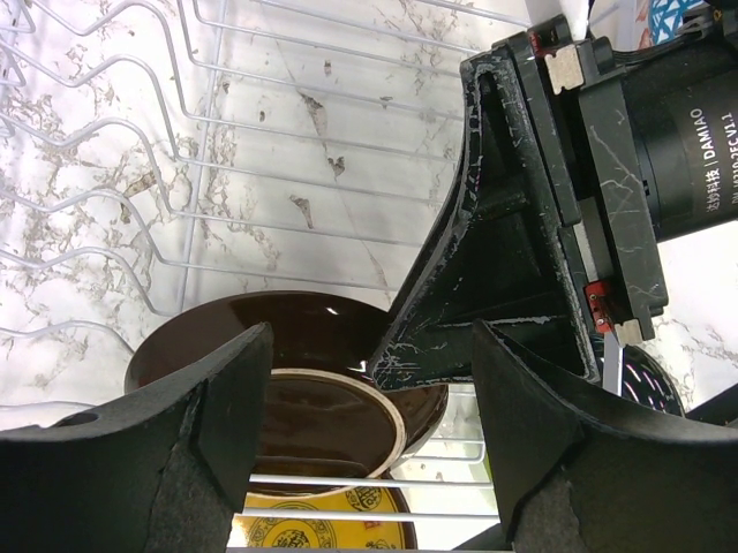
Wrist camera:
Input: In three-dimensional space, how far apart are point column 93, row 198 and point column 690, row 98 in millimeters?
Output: 299 mm
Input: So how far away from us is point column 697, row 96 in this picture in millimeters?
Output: Maybe 121 mm.
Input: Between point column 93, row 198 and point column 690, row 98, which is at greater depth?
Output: Point column 93, row 198 sits farther back.
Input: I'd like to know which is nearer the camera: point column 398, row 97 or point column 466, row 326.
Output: Going with point column 466, row 326.
